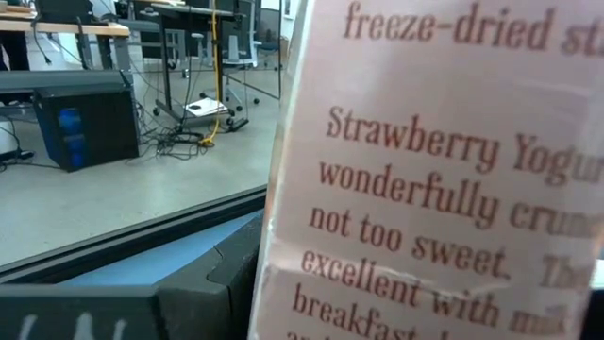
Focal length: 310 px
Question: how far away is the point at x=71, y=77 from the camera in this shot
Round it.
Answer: Approx. 182 cm

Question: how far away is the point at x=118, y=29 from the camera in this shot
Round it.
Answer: Approx. 184 cm

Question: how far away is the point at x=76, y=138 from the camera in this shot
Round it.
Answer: Approx. 178 cm

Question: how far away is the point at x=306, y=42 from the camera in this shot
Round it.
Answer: Approx. 5 cm

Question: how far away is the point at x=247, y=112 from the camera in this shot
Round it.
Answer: Approx. 325 cm

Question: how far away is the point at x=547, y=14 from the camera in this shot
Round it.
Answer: Approx. 4 cm

